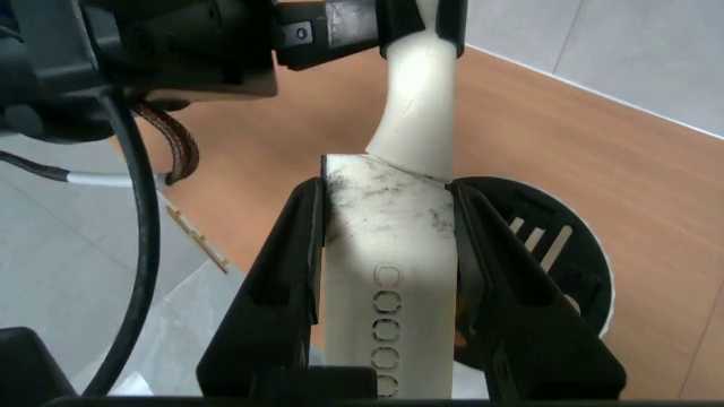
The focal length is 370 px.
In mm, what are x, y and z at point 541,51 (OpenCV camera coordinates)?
(322, -269, 658)

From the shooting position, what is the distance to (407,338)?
0.124m

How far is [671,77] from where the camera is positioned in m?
0.548

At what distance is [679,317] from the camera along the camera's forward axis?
42.5 cm

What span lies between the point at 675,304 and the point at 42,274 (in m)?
1.305

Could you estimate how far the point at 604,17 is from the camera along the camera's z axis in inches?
21.82

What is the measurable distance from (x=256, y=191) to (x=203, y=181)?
0.099 m

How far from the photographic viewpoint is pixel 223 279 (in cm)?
141.3

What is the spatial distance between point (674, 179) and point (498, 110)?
276 millimetres

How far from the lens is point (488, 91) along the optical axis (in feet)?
2.221

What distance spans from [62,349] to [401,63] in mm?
1411

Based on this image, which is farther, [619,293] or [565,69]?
[565,69]

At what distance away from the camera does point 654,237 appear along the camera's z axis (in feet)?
1.587

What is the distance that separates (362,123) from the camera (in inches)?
26.18

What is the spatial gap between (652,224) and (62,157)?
3.796ft

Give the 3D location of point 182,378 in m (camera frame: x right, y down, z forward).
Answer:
(-0.587, 0.583, 1.220)

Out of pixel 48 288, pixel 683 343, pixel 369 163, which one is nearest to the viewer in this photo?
pixel 369 163

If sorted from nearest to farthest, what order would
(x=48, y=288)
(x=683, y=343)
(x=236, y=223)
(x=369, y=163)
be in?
(x=369, y=163), (x=683, y=343), (x=236, y=223), (x=48, y=288)

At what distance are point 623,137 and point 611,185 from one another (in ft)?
0.358

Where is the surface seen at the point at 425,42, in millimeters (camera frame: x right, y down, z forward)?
(23, -56, 131)

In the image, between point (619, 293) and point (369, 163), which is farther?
point (619, 293)

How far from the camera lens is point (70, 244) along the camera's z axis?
97.3 cm
